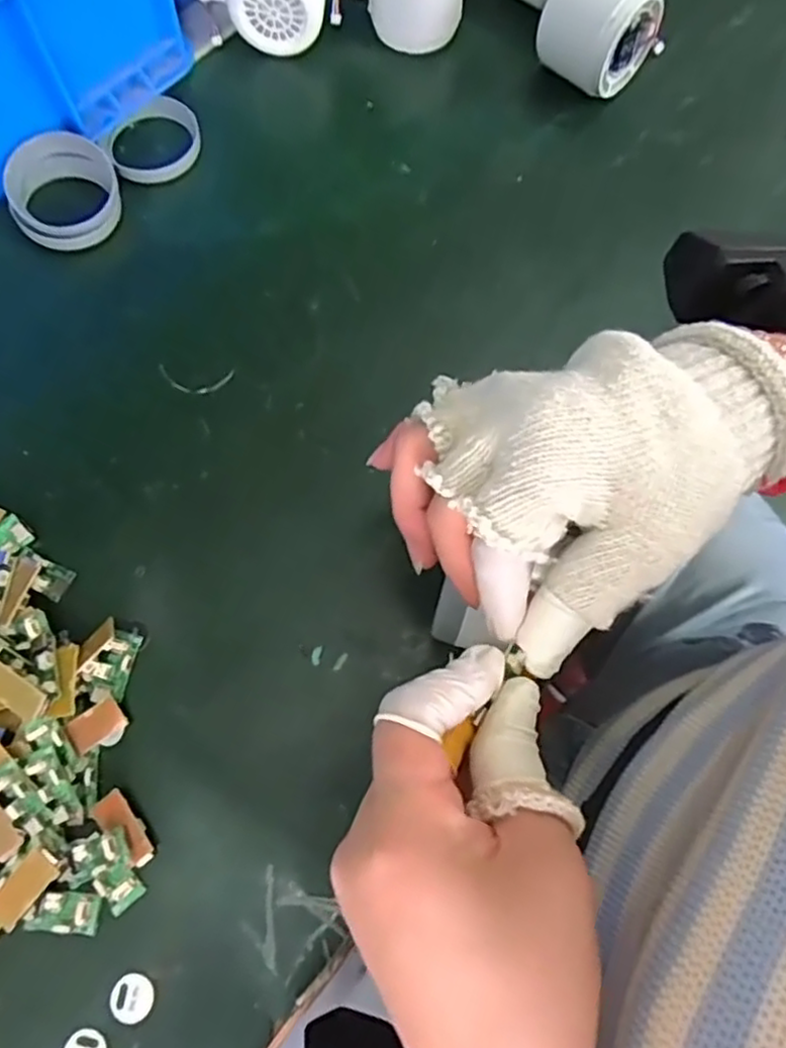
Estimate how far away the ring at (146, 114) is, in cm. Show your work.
Opposite edges: (119, 175), (195, 115)
Real size ≈ 6.0 cm
Apparent size = √((195 - 119)² + (175 - 115)²) = 97 px
Focal length ≈ 680 px
Depth = focal length × real size / apparent size = 680 × 6.0 / 97 = 42.1 cm
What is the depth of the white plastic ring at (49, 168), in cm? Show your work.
Opposite edges: (62, 130), (62, 251)
Real size ≈ 6.9 cm
Apparent size = 251 - 130 = 121 px
Depth = focal length × real size / apparent size = 680 × 6.9 / 121 = 38.8 cm
